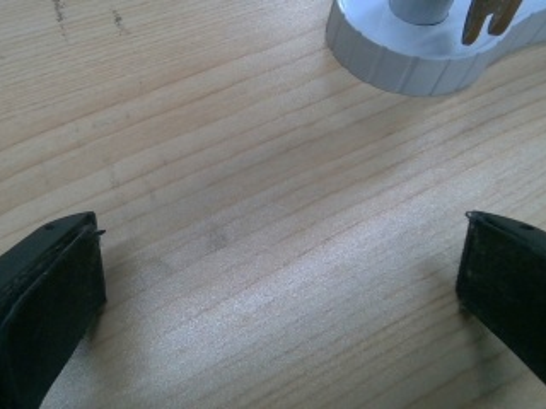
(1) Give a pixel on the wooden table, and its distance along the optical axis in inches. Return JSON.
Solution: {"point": [219, 154], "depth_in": 4.5}
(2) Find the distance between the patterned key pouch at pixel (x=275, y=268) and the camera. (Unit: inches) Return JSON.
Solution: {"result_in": null}
